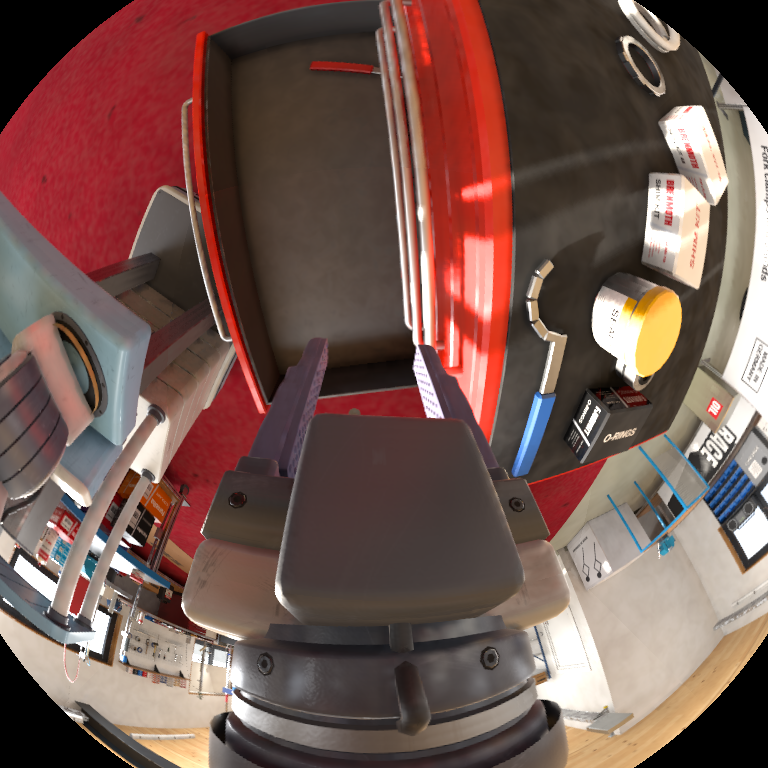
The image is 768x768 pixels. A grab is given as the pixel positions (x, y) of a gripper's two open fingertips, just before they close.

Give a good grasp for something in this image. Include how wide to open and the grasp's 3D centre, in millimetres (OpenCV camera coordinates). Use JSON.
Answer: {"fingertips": [[618, 364], [651, 277]], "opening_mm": 90, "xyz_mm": [229, -56, 172]}

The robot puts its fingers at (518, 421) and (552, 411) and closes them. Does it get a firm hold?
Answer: Yes

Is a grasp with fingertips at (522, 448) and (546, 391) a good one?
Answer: No

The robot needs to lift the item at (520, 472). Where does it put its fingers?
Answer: [[524, 392], [560, 382]]

